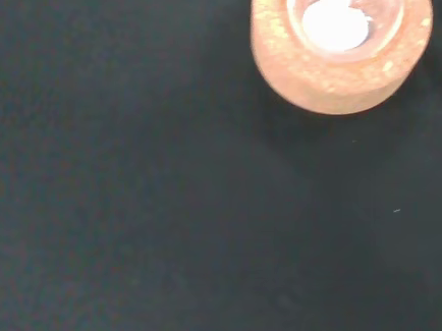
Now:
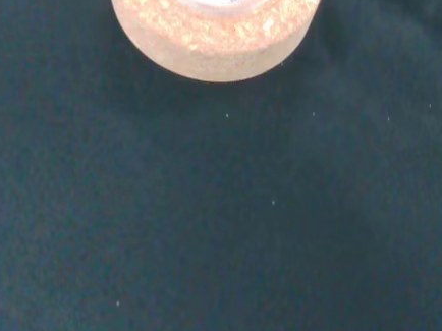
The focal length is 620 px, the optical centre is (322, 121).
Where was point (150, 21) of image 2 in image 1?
[296, 72]
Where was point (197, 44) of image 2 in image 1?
[334, 87]
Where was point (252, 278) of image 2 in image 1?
[387, 272]
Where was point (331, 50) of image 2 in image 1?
[432, 79]
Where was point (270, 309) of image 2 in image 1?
[404, 296]
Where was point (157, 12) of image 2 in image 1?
[301, 65]
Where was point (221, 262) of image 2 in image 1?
[361, 260]
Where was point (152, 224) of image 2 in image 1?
[305, 232]
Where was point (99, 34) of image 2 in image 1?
[248, 82]
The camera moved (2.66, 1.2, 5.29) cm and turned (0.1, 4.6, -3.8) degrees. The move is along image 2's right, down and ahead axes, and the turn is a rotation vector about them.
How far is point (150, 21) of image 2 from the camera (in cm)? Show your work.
In image 1: (296, 72)
Lens distortion: small
Corrected for the turn = (296, 72) rotated by (-0.1, -4.6, 3.8) degrees = (249, 69)
Shift in x = 249 − 150 = 99 px
Pixels from centre = 249 − 322 = -73 px
Depth = (focal length × move right − pixels from centre × move ahead) ÷ shift = (620 × 2.66 − (-73) × 5.29) ÷ 99 = (1649.2 − (-386.17)) ÷ 99 = 2035.37 ÷ 99 = 20.6 cm
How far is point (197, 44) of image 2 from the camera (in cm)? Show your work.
In image 1: (334, 87)
Lens distortion: small
Corrected for the turn = (334, 87) rotated by (-0.1, -4.6, 3.8) degrees = (286, 87)
Shift in x = 286 − 197 = 89 px
Pixels from centre = 286 − 322 = -36 px
Depth = (focal length × move right − pixels from centre × move ahead) ÷ shift = (620 × 2.66 − (-36) × 5.29) ÷ 89 = (1649.2 − (-190.44)) ÷ 89 = 1839.64 ÷ 89 = 20.7 cm
